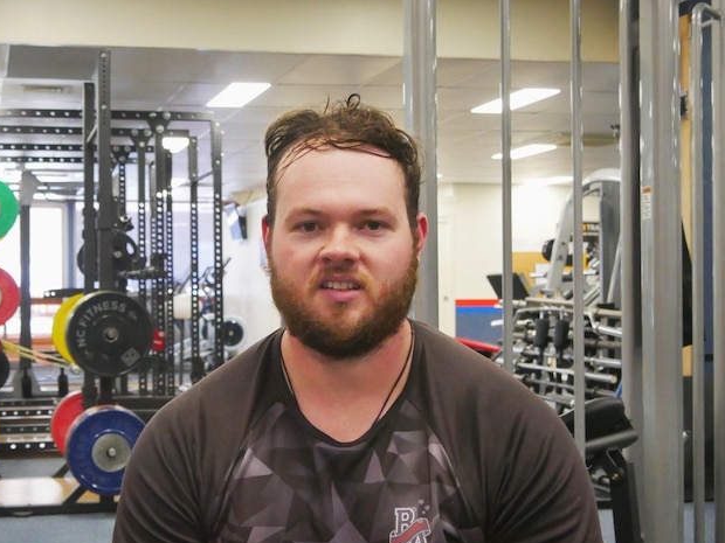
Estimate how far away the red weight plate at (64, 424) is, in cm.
510.5
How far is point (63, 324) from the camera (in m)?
5.395
